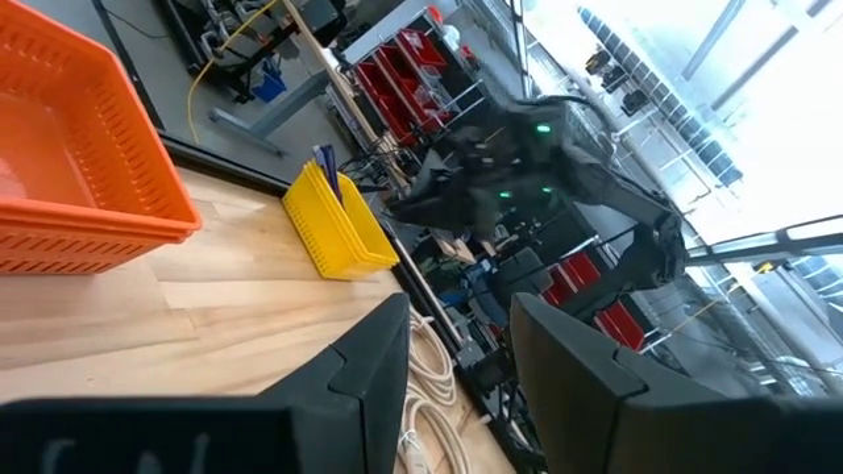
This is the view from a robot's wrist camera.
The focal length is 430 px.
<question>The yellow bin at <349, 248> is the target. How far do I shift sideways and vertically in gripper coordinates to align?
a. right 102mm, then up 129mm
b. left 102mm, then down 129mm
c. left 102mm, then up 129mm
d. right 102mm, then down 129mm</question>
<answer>b</answer>
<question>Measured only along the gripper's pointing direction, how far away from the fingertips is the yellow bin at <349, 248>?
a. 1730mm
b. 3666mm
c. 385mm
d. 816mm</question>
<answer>c</answer>
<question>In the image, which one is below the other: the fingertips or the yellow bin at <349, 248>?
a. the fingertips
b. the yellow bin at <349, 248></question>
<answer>a</answer>
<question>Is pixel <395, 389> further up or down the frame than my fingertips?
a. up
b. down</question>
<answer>b</answer>
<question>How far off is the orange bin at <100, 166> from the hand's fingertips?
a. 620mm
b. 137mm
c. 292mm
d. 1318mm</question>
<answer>c</answer>
